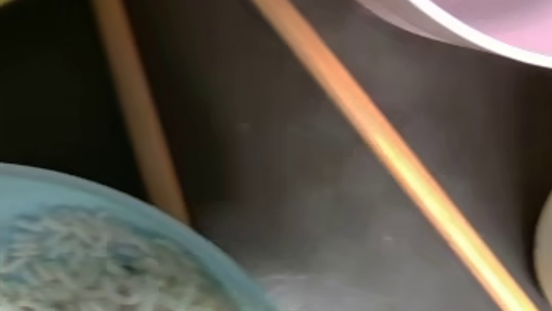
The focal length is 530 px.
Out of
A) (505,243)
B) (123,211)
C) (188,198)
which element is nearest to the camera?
(123,211)

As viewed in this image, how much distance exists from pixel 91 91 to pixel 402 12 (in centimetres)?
7.3

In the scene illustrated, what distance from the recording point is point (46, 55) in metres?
0.122

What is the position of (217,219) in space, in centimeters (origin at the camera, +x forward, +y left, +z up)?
(13.5, 1.5, -1.7)

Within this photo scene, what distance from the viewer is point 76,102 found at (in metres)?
0.125

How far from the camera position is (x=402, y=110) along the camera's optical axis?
0.473 feet

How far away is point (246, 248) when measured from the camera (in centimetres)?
13.8

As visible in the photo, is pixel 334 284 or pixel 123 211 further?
pixel 334 284

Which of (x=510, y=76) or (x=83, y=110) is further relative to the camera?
(x=510, y=76)

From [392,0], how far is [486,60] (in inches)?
2.15

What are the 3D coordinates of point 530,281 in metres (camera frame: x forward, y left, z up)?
(0.157, -0.072, -0.036)

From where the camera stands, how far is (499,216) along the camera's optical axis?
0.502 feet

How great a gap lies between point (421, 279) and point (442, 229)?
1.5cm

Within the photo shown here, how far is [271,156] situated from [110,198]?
47mm

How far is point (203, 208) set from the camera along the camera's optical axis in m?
0.134

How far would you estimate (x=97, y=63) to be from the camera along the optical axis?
12.5 cm

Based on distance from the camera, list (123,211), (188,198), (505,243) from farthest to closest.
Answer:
(505,243), (188,198), (123,211)

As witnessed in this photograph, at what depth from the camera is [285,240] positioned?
0.459ft

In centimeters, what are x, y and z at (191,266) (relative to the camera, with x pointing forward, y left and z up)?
(11.4, 1.9, -2.5)

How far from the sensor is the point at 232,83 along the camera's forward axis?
5.25 inches

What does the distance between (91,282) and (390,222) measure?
0.080 m

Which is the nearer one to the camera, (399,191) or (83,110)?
(83,110)

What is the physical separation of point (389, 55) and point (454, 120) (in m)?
0.025
